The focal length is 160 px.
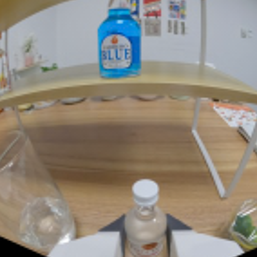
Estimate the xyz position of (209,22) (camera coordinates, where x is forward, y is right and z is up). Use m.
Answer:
(1.430, 0.951, 1.354)

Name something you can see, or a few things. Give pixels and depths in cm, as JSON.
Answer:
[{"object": "white-capped bottle", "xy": [145, 225], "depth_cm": 9.3}, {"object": "shelf", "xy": [165, 82], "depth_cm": 11.8}]

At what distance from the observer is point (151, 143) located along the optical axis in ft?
1.05

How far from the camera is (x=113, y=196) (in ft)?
0.69

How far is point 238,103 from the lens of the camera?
0.54m

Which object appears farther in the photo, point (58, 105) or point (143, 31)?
point (143, 31)

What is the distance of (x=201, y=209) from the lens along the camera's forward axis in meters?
0.18

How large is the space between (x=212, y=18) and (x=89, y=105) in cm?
195.4

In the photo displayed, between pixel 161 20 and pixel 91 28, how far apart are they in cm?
84.4

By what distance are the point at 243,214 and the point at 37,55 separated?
70.69 inches

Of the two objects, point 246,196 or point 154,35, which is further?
point 154,35

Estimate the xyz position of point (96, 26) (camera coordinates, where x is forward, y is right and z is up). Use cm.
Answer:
(160.4, -40.9, 125.4)

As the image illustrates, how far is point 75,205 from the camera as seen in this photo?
7.74 inches

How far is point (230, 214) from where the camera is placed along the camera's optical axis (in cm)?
15.9

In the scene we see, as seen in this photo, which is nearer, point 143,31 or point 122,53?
point 122,53

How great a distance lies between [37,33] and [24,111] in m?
1.34

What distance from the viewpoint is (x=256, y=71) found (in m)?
1.62

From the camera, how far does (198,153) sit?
11.22 inches
